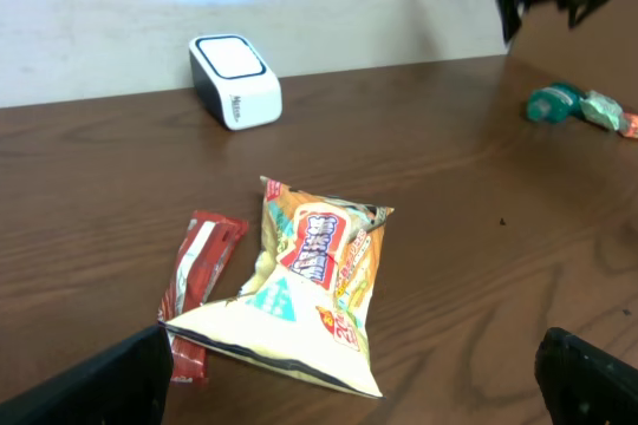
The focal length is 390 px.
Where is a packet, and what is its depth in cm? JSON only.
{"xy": [290, 326], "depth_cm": 23.1}
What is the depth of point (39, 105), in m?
0.496
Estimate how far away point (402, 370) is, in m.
0.286
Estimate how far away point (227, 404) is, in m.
0.250
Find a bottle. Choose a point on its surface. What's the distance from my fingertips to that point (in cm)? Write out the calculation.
Where the fingertips would meet: pixel (347, 348), depth ≈ 9.5 cm
Bottle: pixel (554, 100), depth ≈ 69.2 cm
Forward = object depth - fingertip depth = 69.2 - 9.5 = 59.7 cm
Right of the fingertips ≈ 37.0 cm
Down from the fingertips ≈ -23.8 cm
Straight-line distance = √(forward² + right² + down²) = √(59.7² + 37.0² + (-23.8)²) = 74.2 cm
